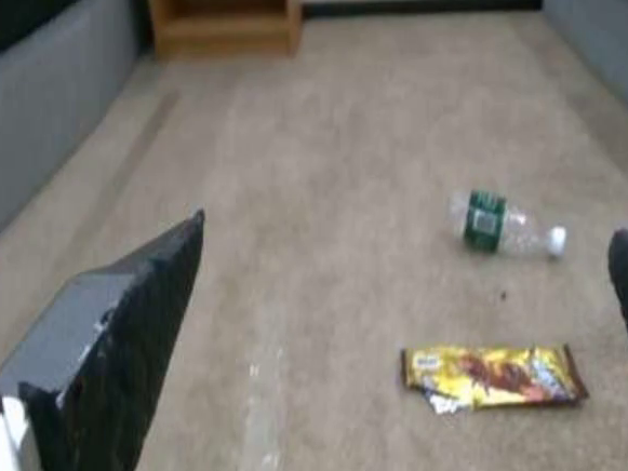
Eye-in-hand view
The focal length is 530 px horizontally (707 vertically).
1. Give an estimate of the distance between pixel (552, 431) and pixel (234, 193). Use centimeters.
The direct distance between pixel (552, 431) and pixel (234, 193) works out to 64.2 centimeters.
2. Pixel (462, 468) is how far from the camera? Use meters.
From the viewpoint of this photo, pixel (462, 468) is 0.536 meters away.
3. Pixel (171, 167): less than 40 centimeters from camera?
Nope.
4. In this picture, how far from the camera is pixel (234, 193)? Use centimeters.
The distance between the lens and pixel (234, 193) is 99.8 centimeters.
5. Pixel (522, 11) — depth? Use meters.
From the viewpoint of this photo, pixel (522, 11) is 1.766 meters away.
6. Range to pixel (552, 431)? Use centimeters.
The camera is separated from pixel (552, 431) by 55.7 centimeters.
